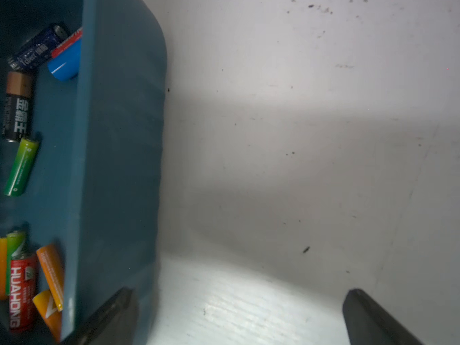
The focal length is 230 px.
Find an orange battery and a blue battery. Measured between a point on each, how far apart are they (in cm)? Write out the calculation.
Orange battery: at (47, 252), depth ~ 15.9 cm
Blue battery: at (34, 55), depth ~ 16.4 cm
Difference across the image ~ 13.2 cm
Depth difference = 16.4 - 15.9 = 0.5 cm
Straight-line distance = sqrt(difference across the image**2 + depth difference**2) = sqrt(13.2**2 + 0.5**2) = 13.2 cm
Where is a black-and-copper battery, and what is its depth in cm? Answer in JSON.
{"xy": [18, 109], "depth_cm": 16.7}
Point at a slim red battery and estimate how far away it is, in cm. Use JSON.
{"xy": [22, 265], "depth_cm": 16.1}
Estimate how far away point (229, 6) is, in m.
0.133
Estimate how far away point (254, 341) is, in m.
0.125
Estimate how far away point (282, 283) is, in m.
0.121
